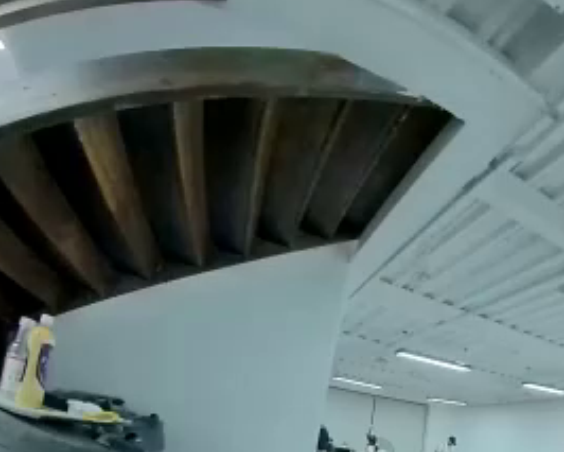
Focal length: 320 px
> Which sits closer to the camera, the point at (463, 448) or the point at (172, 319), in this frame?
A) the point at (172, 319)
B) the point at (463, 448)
A)
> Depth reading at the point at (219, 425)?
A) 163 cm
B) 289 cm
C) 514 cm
A)
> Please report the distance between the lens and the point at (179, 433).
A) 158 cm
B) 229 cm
A)
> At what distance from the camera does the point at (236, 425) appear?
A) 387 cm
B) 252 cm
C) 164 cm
C)
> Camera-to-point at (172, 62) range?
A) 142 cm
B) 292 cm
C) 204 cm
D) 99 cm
D)
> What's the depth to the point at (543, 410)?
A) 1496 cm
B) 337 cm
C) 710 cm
B)
